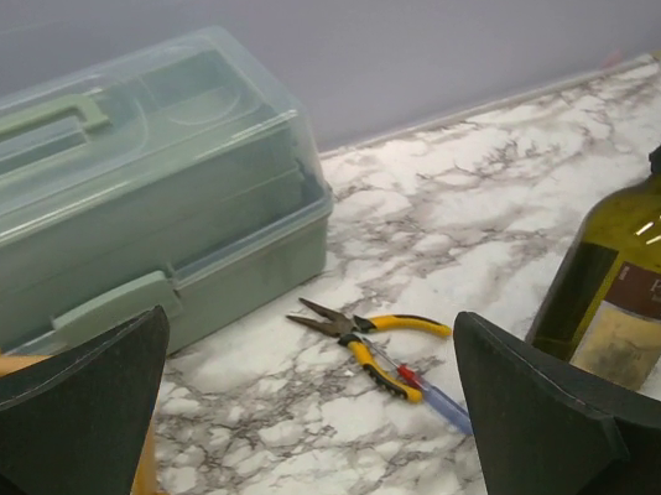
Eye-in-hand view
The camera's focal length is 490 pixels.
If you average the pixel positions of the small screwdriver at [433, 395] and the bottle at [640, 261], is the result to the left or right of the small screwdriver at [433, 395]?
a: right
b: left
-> a: right
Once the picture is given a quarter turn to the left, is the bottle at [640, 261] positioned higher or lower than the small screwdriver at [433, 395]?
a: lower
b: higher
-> b: higher
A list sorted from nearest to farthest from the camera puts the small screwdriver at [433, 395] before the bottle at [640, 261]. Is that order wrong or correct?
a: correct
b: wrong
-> b: wrong
